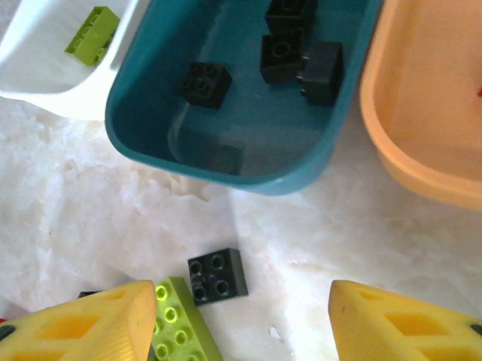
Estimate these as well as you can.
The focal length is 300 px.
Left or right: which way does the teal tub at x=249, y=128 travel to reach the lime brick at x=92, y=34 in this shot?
Left
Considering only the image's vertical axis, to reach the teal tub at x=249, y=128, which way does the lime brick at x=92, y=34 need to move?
Down
